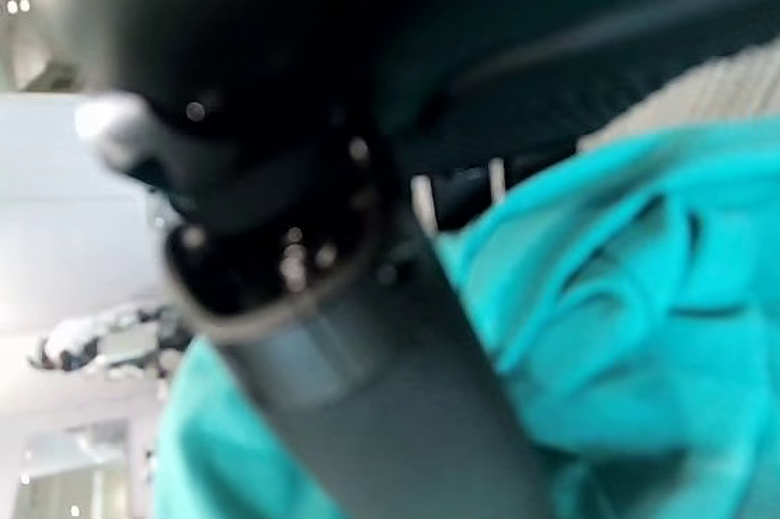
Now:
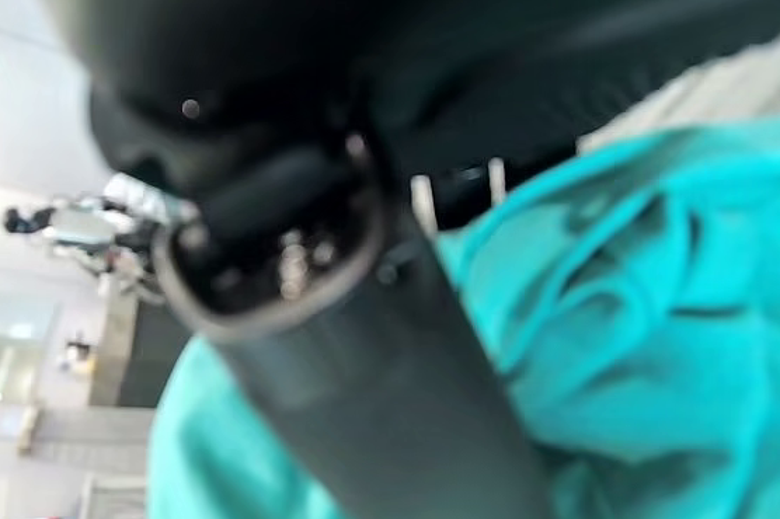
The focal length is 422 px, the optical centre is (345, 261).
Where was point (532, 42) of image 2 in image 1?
on the gripper
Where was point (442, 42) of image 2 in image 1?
on the gripper
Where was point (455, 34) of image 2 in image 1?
on the gripper
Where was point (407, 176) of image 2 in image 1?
on the gripper
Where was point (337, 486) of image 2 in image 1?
on the gripper
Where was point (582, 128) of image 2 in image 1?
on the gripper
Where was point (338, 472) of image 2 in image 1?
on the gripper
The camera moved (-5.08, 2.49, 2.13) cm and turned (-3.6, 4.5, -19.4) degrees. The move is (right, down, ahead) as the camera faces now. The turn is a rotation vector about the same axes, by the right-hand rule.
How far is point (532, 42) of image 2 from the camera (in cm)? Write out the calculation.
Same point in image 1: it moves with the camera, so can't triangulate
Depth ~ 5.7 cm
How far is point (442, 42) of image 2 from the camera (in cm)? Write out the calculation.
Same point in image 1: it moves with the camera, so can't triangulate
Depth ~ 5.6 cm
